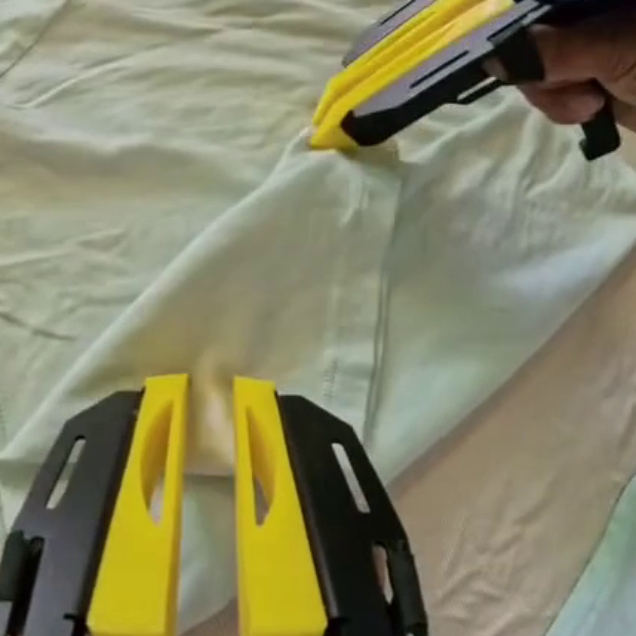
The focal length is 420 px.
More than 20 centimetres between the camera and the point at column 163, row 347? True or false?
False.

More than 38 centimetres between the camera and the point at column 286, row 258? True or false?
False.

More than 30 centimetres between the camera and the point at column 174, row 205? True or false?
False.

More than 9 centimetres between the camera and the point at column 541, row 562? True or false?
True.

